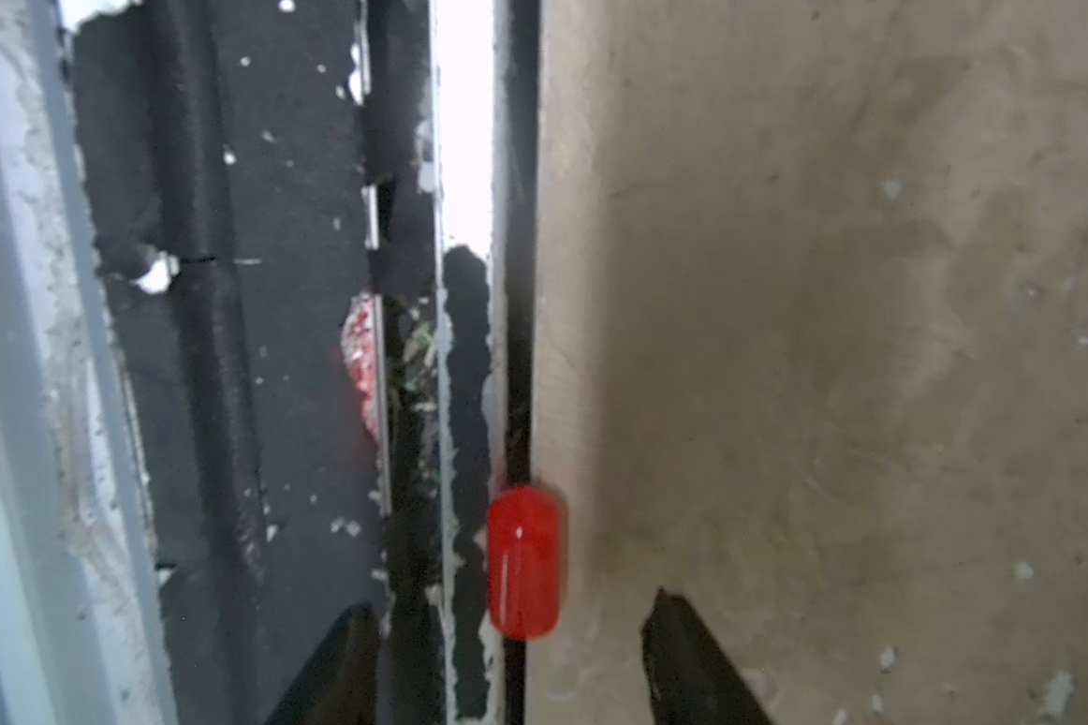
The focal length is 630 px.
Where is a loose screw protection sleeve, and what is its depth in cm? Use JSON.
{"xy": [523, 561], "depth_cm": 10.2}
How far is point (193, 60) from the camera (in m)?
0.085
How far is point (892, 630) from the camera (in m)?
0.113
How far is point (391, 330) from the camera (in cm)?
9.7
